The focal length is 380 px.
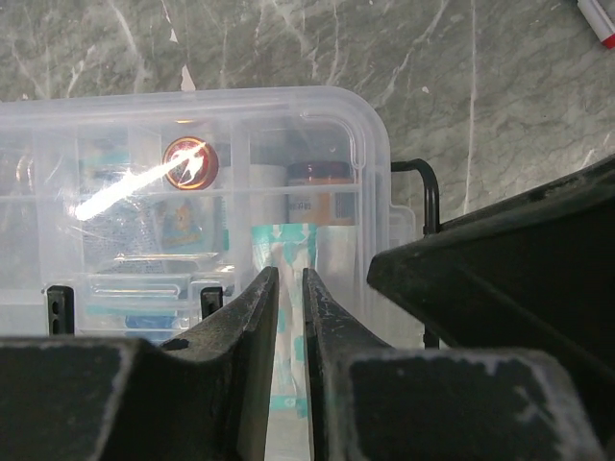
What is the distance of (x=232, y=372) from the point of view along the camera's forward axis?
0.197ft

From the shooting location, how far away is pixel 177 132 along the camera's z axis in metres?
0.156

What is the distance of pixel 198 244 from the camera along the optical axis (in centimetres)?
15.8

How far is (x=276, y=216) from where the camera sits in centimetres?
15.7

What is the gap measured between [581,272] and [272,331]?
0.087m

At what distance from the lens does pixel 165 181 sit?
0.515 ft

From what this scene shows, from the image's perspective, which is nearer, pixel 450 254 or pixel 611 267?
pixel 611 267

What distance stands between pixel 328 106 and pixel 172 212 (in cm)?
7.8

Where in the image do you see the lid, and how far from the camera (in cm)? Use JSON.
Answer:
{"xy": [192, 125], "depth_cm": 15.5}

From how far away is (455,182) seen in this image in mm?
272

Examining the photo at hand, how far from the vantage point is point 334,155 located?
0.152 meters

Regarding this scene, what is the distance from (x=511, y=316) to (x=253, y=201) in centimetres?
10.2

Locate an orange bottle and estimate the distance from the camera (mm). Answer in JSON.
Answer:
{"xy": [319, 175], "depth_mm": 154}

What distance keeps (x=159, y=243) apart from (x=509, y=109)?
0.251 m

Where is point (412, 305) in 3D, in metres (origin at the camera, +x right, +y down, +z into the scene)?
(0.035, 0.024, 0.125)

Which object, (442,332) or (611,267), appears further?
(442,332)

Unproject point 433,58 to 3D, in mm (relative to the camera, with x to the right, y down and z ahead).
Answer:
(92, -126, 270)

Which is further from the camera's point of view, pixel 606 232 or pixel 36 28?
pixel 36 28

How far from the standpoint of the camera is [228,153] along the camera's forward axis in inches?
6.10
